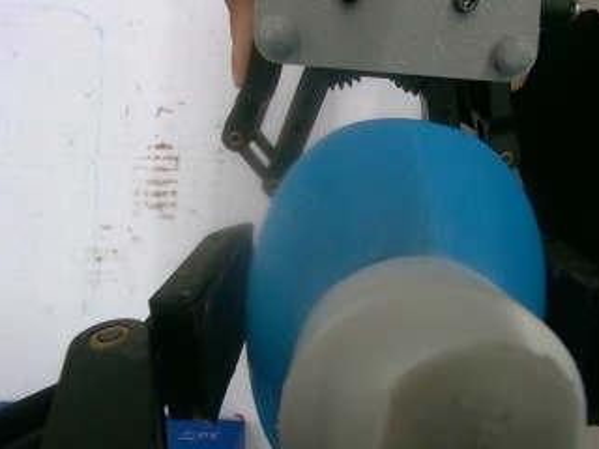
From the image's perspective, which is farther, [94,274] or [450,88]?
[94,274]

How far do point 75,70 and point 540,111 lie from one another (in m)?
0.484

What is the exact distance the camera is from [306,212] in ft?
0.254

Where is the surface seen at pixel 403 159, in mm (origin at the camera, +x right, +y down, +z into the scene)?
(19, -12, 74)

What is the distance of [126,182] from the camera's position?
0.398 meters

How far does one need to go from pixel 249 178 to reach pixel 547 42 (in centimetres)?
36.6

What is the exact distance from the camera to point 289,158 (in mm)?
153

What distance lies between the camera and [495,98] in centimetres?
13.1

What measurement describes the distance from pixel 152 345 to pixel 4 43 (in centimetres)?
44.6

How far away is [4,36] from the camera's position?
0.395 meters

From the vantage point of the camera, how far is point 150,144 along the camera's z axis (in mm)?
393

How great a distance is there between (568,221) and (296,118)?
1.334 ft

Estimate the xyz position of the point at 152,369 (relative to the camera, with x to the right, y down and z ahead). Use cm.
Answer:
(-2.3, 2.3, 6.5)

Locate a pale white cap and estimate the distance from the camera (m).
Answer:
(435, 373), 0.046 m

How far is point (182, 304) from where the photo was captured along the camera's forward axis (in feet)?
0.242

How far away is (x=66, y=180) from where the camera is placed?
1.318 ft

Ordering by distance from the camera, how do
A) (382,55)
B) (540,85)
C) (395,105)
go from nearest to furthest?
1. (382,55)
2. (395,105)
3. (540,85)

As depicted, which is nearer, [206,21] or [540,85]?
[206,21]
